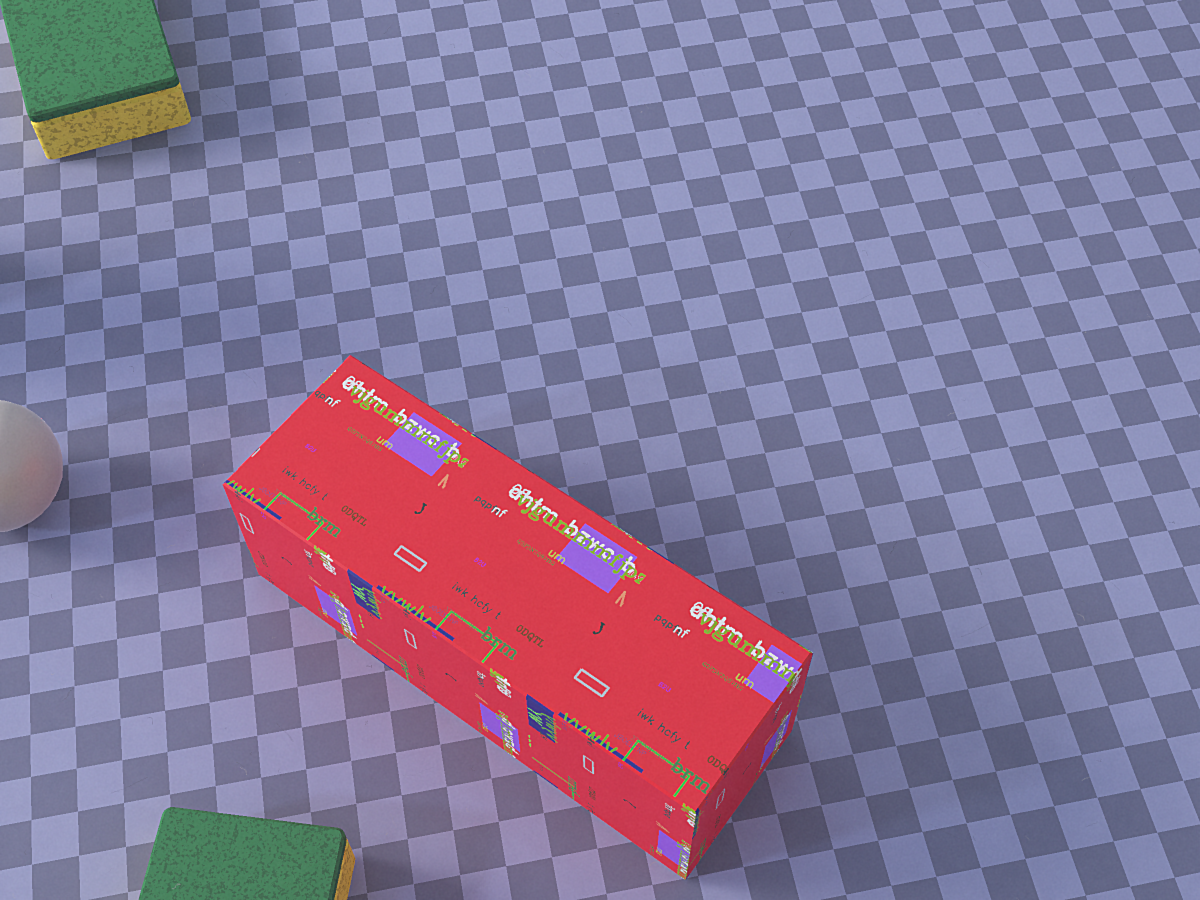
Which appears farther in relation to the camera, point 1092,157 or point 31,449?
point 1092,157

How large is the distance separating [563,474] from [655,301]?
0.090 metres

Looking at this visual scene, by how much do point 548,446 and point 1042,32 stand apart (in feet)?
1.031

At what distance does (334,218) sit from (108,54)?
12.1 cm

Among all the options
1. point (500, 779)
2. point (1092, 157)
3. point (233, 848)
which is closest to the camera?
point (233, 848)

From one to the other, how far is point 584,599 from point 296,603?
129mm

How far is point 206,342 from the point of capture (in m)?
0.642

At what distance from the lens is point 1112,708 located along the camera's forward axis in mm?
561

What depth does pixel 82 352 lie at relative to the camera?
64.0cm

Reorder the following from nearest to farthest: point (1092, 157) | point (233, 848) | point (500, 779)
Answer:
1. point (233, 848)
2. point (500, 779)
3. point (1092, 157)

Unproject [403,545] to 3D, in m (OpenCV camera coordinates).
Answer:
(-0.064, 0.031, 0.518)

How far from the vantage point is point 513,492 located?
52.8cm

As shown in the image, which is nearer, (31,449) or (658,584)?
(658,584)

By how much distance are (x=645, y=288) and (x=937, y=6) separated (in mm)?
213

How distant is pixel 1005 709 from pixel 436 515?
0.211m

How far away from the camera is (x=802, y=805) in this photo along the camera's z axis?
54.3 centimetres

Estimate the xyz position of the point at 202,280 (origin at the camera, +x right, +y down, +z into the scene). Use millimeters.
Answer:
(-164, -70, 658)

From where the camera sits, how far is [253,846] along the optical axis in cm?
50.7

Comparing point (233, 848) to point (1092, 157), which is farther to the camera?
point (1092, 157)

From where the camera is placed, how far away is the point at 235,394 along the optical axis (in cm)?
62.9

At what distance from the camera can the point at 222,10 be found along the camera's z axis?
739 mm

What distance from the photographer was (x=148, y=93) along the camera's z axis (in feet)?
2.226

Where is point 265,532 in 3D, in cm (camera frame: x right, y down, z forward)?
(-11.3, 2.8, 54.1)
